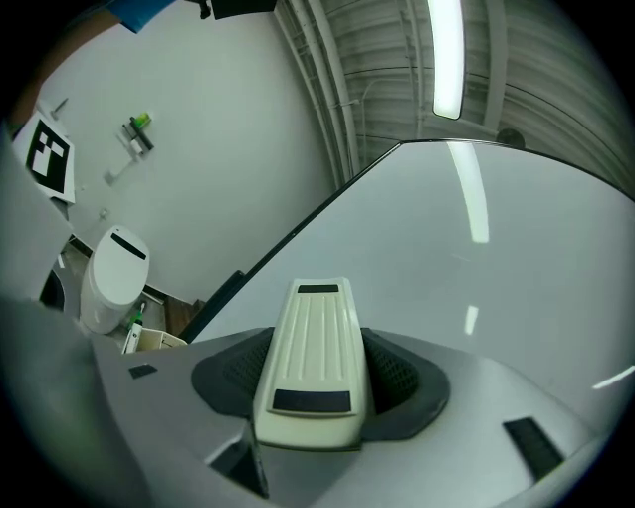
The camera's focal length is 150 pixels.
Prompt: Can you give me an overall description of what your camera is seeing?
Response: I see a room through a fisheye lens, with a pale wall on the left, a large glossy white panel on the right and a ceiling overhead. A ridged cream-colored piece with dark strips is in the lower middle. On the left there are a black-and-white patterned marker and some small items against the wall.

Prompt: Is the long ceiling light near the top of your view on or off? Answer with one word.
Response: On

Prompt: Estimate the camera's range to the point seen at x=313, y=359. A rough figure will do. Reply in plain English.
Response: It's 7 cm away.

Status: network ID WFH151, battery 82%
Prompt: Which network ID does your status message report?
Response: My status message reports network ID WFH151.

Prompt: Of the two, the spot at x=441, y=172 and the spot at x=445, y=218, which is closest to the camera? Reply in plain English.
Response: The spot at x=445, y=218 is in front.

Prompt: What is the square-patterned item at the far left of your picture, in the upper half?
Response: It is a black-and-white fiducial marker on a white backing.

